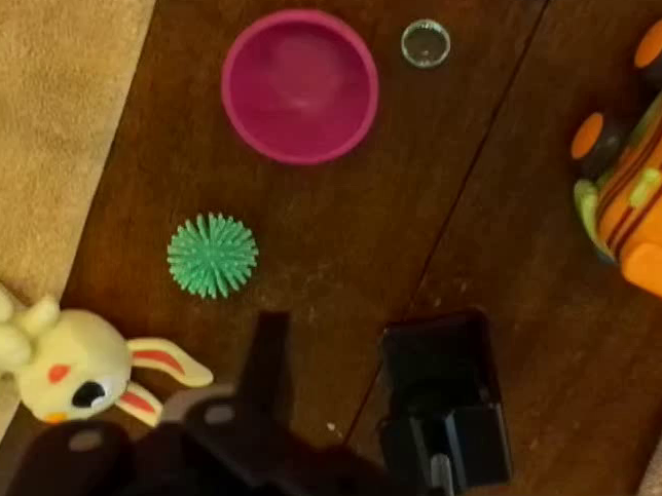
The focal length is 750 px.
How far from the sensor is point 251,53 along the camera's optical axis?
286mm

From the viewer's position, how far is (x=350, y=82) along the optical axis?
0.30 metres

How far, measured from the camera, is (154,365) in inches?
15.43

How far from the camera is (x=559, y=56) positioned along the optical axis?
0.998 ft

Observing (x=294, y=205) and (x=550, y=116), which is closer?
(x=550, y=116)

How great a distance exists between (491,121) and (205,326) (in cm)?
17.6

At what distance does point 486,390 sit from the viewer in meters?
0.32

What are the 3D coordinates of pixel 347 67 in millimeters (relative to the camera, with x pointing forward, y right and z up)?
(294, 7, 71)

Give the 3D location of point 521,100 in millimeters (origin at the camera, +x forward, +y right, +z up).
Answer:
(315, 81, 63)

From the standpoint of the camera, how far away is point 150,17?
0.31 metres

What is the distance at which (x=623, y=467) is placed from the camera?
41.6 centimetres

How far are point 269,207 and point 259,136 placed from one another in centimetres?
5.8

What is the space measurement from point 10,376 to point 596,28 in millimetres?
332

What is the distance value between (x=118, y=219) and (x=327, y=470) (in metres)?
0.28

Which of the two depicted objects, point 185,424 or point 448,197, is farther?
point 448,197

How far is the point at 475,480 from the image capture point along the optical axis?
1.078 feet

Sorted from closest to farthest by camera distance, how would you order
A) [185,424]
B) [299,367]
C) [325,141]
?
[185,424], [325,141], [299,367]

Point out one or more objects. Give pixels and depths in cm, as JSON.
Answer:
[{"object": "rabbit toy", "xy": [73, 358], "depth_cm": 35.2}, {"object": "purple bowl", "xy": [299, 87], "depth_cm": 30.9}, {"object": "green spiky ball", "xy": [212, 257], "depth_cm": 33.5}, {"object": "black clamp", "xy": [442, 407], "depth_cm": 32.3}]
